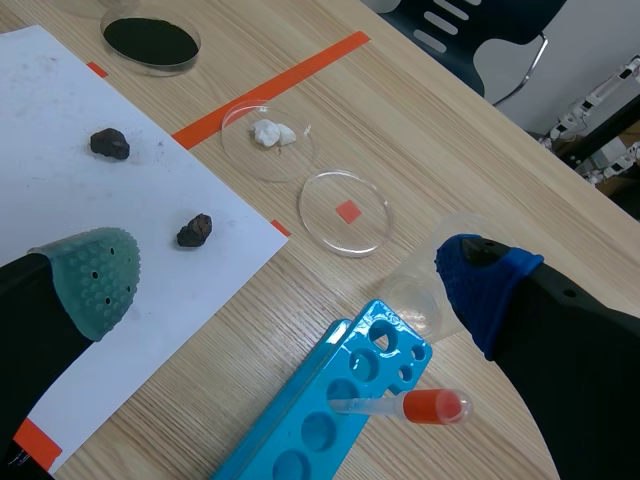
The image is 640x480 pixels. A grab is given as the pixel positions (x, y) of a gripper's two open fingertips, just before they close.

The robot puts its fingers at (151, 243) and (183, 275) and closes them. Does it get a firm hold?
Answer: No

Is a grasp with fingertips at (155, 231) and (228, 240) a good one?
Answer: Yes

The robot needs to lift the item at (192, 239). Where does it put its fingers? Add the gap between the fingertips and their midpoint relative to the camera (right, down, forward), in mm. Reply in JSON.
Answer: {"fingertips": [[161, 230], [223, 239]], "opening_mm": 44, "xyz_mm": [-100, -2, 294]}

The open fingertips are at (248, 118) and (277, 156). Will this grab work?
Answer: Yes

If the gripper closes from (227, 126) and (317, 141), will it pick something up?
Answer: Yes

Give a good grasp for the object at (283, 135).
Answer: [[228, 129], [315, 145]]

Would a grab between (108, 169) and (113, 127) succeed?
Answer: Yes

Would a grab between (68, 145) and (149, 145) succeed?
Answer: Yes

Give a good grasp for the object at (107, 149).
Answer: [[111, 170], [115, 126]]

